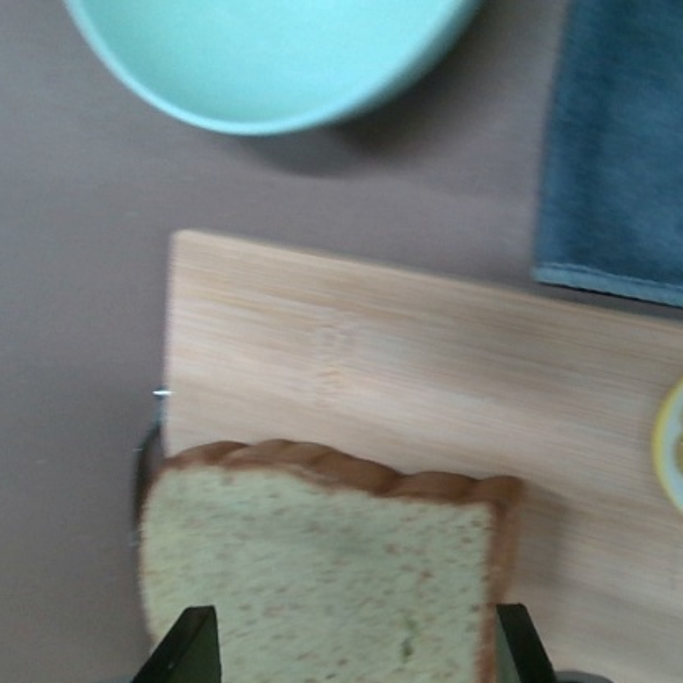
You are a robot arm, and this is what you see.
distance left right from fingers to the cutting board located at x=407, y=369? Use centimetres. Digits only. Positive means right.
Answer: +1.4
how far till the fingertips are even with the cutting board located at x=407, y=369
Use centimetres. Digits only.
Answer: 5.7
